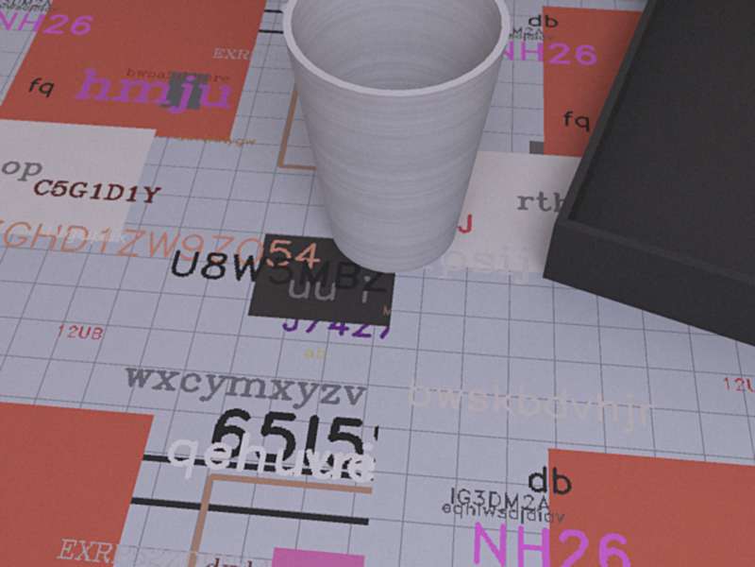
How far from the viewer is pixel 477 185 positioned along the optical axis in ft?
1.487

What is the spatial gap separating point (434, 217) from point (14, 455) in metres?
0.192

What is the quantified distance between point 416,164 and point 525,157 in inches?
4.90

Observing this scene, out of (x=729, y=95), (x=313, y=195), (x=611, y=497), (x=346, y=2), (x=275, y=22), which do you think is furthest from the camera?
(x=275, y=22)

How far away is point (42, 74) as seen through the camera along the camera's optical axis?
50.4 centimetres

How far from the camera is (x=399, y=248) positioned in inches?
15.92

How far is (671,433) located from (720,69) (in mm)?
223

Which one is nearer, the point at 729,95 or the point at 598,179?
the point at 598,179

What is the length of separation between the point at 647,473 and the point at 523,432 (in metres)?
0.050

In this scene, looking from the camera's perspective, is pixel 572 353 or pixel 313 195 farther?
pixel 313 195

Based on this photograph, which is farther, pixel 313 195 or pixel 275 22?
pixel 275 22

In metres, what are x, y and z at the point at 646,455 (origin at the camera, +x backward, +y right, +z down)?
(-0.367, 0.105, 0.067)

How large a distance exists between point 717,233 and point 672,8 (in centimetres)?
16.5

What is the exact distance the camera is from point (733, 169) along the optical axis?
45.5 centimetres

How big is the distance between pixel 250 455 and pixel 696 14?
353 mm

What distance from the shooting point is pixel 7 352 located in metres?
0.397

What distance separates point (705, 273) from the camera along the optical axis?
1.234ft

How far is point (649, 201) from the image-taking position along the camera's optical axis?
442 millimetres

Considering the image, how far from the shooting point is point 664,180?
45.1 cm

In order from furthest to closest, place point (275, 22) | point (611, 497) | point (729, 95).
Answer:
point (275, 22)
point (729, 95)
point (611, 497)

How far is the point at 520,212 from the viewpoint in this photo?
443 mm

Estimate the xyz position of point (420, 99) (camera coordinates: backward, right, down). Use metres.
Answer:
(-0.325, 0.015, -0.063)

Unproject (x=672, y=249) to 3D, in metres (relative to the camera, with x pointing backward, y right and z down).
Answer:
(-0.425, 0.133, -0.015)
